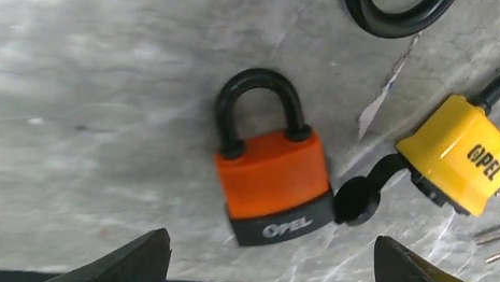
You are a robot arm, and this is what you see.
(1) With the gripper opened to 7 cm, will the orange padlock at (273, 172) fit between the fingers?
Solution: Yes
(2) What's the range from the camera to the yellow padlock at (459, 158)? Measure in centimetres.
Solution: Approx. 17.2 cm
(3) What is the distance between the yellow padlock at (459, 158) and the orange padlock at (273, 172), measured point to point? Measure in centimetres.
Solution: Approx. 7.7 cm
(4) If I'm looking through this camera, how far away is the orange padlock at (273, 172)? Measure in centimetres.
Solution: Approx. 16.1 cm
